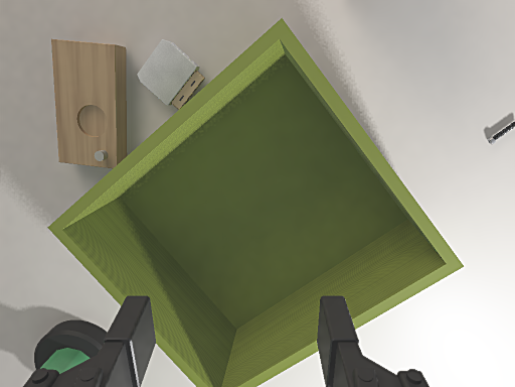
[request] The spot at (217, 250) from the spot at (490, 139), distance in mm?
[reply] 243 mm
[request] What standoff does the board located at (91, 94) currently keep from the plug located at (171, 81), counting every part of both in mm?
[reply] 13 mm
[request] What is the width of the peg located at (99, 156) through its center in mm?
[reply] 8 mm
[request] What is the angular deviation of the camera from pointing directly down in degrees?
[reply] 17°
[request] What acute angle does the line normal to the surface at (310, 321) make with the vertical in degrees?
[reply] 90°
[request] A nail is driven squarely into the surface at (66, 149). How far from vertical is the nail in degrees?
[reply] 0°
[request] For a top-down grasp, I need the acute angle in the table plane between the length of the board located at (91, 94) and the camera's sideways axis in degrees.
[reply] 85°
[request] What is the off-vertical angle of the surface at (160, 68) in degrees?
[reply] 90°
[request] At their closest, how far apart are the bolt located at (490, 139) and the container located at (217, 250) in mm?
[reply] 77 mm
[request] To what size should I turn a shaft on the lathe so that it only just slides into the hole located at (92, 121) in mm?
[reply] 27 mm
